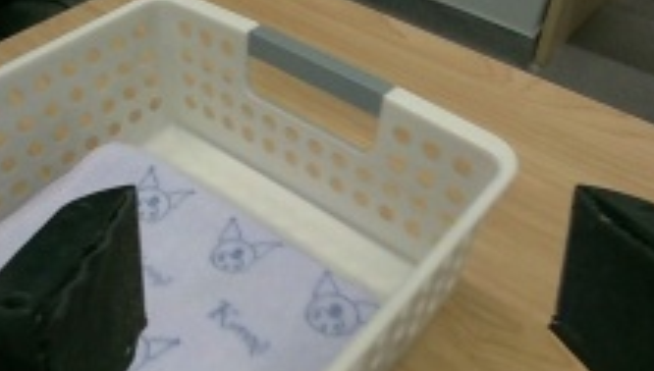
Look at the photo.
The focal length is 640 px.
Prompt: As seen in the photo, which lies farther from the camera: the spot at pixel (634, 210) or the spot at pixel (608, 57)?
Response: spot at pixel (608, 57)

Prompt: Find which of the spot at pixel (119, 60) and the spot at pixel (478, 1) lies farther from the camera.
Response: spot at pixel (478, 1)

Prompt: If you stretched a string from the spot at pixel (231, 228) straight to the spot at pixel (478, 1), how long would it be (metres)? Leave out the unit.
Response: 1.311

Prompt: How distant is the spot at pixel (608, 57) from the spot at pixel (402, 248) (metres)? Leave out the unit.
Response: 1.361

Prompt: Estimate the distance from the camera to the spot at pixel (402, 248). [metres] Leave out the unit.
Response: 0.306

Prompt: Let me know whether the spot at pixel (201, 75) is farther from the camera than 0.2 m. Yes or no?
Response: Yes

